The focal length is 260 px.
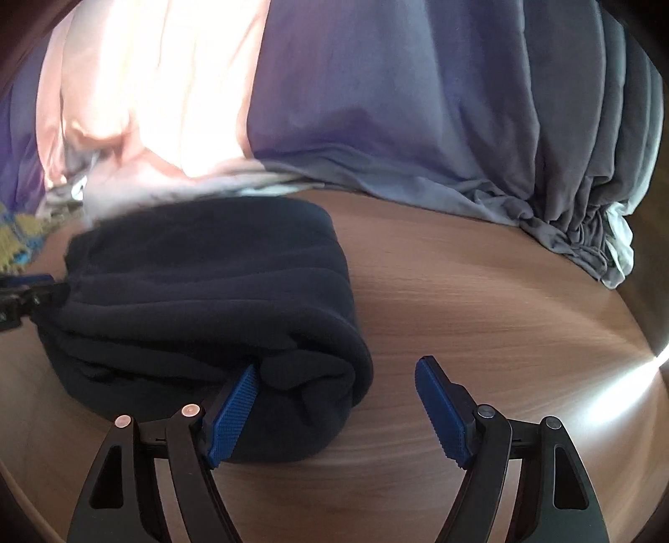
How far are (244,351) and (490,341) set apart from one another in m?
0.20

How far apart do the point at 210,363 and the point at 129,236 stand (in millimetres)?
140

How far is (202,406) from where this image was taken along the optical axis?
7.3cm

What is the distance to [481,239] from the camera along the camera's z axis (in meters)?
0.34

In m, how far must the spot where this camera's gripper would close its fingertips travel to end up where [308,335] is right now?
0.03

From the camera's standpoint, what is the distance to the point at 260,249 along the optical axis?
0.17m

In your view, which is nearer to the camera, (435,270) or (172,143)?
(435,270)

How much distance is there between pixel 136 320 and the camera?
0.302 feet

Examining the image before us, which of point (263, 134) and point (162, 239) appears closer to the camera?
point (162, 239)

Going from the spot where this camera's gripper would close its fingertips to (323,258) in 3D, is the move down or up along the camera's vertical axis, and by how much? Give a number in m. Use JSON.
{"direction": "up", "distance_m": 0.054}

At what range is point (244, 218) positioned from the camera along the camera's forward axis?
18.3cm

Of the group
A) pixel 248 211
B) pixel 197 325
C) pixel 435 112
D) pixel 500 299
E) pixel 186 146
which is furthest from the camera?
pixel 186 146

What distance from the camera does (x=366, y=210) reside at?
13.65 inches

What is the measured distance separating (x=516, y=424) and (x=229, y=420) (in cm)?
10.0

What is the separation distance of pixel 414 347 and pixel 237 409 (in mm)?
142

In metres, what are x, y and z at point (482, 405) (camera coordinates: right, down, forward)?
(0.051, 0.041, 0.071)

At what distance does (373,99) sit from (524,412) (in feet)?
1.19

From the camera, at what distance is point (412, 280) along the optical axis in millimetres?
246

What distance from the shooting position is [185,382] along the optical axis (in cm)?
11.3

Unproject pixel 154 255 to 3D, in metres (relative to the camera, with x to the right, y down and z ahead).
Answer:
(-0.128, -0.022, 0.148)

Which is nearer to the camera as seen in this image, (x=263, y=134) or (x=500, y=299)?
(x=500, y=299)

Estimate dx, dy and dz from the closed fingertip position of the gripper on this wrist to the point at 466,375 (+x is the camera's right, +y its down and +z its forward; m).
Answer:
(0.098, 0.031, 0.039)

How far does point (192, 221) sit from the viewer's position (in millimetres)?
172

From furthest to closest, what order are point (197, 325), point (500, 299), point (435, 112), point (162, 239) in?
point (435, 112)
point (500, 299)
point (162, 239)
point (197, 325)

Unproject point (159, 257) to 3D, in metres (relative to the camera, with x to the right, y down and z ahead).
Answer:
(-0.122, -0.020, 0.147)

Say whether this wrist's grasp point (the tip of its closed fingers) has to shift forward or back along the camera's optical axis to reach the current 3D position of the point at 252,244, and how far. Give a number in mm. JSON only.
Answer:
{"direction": "forward", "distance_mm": 39}

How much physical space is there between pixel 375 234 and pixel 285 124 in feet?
0.65
